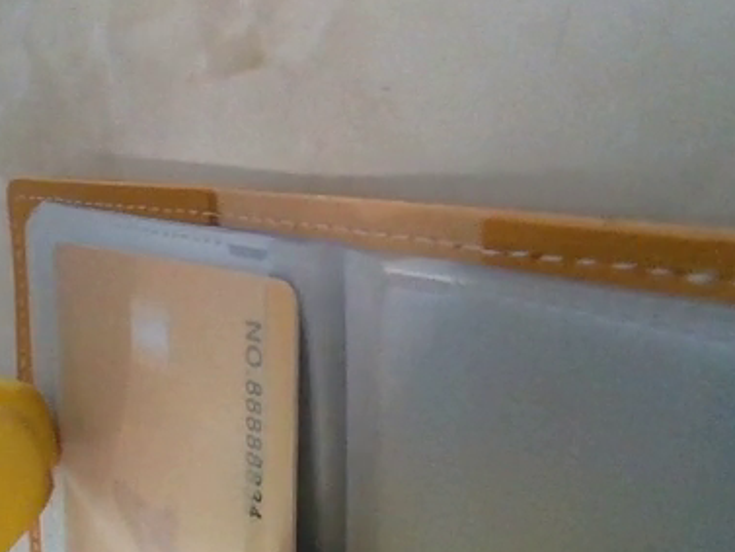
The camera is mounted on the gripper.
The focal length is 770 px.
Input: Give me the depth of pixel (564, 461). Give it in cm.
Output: 7.5
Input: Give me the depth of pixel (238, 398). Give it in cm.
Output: 9.7
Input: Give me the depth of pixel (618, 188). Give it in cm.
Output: 6.8
